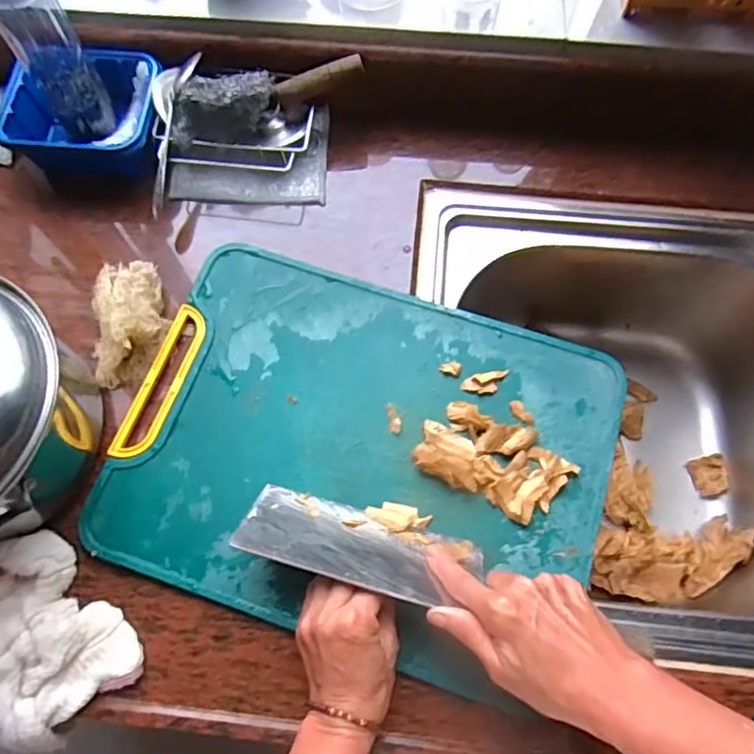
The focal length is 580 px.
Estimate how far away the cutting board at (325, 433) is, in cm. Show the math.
Edge pixels: (167, 408), (592, 569)
Real size ≈ 38.2 cm
Apparent size = √((592 - 167)² + (569 - 408)²) = 454 px
Distance from the camera = focal length × real size / apparent size = 580 × 38.2 / 454 = 48.8 cm
